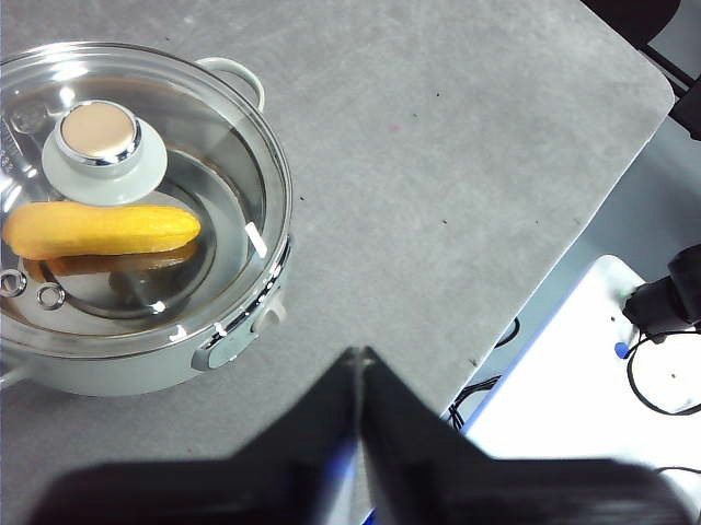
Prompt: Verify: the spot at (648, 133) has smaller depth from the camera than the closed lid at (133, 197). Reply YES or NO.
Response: NO

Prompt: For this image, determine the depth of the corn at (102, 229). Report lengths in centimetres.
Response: 35.6 centimetres

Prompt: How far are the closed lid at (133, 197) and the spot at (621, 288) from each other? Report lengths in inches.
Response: 25.5 inches

